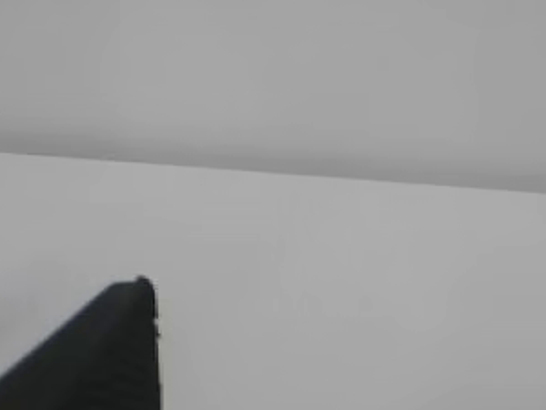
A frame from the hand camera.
Question: Give me the depth of point (312,86). I need it in cm.
Answer: From the lens, point (312,86) is about 61.8 centimeters away.

Question: Checking: how far is point (346,126) from my camera right now in cm?
Answer: The distance between the camera and point (346,126) comes out to 62.2 centimeters.

Question: Between point (312,86) and point (337,194), what's the distance in cm?
Answer: From point (312,86) to point (337,194) it is 7.7 centimeters.

Question: From where this photo was taken, how far away is point (122,246) in cm?
Answer: The distance between the camera and point (122,246) comes out to 60.0 centimeters.

Question: Is point (359,24) more than 20 centimeters from where the picture was taken?
Answer: yep

Question: How far do you reckon point (122,246) is from point (266,11) in cm?
Answer: In the real scene, point (122,246) and point (266,11) are separated by 18.1 centimeters, point to point.

